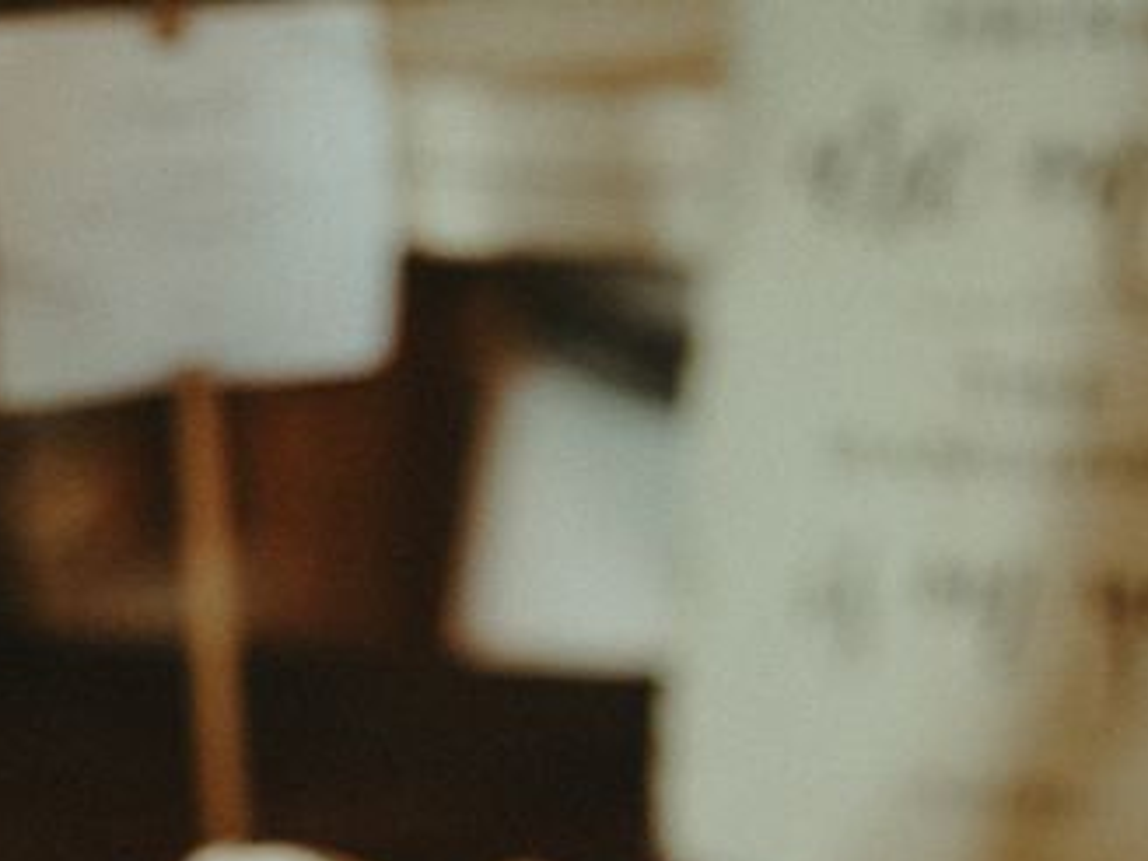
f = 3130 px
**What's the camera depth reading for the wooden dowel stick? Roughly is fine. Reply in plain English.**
The distance between the lens and the wooden dowel stick is 1.01 m.

